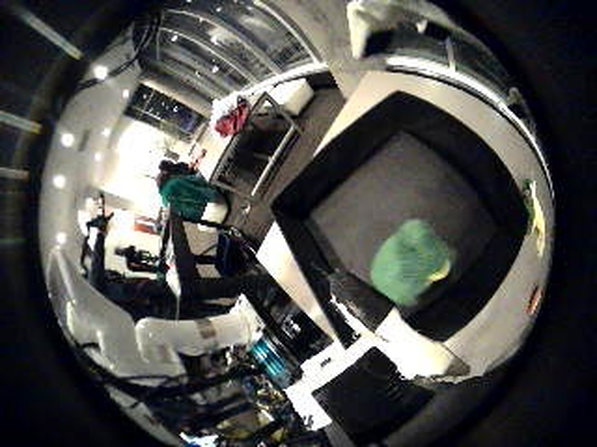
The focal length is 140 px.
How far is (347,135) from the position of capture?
24.9cm

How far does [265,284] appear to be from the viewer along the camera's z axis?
76.8 centimetres

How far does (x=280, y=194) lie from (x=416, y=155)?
0.352m

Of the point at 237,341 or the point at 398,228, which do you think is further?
the point at 237,341

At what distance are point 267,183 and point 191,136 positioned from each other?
233.92 inches

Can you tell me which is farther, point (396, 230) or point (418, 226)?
point (396, 230)

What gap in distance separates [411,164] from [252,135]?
2.600 meters

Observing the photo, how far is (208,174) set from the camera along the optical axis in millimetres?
1105

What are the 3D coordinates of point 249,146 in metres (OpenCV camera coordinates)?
(-0.800, -1.258, 2.130)

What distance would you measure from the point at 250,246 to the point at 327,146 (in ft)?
3.697

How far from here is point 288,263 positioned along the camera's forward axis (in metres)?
0.409

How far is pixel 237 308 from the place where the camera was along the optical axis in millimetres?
398

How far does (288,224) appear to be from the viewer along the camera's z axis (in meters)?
0.314

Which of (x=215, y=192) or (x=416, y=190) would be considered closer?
(x=416, y=190)

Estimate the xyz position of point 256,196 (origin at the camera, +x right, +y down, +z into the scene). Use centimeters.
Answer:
(-45.7, -27.5, 156.2)

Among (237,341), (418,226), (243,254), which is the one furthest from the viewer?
(243,254)

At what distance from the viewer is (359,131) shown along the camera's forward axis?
25.0cm

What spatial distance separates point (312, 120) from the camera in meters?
1.481

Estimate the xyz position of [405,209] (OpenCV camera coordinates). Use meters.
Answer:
(0.240, -0.024, 0.259)

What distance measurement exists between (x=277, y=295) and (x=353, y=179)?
96.1 centimetres

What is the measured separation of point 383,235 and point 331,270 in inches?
5.64

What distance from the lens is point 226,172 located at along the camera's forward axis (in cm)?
235.4

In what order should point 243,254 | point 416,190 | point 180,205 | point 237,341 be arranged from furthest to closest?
point 180,205, point 243,254, point 237,341, point 416,190
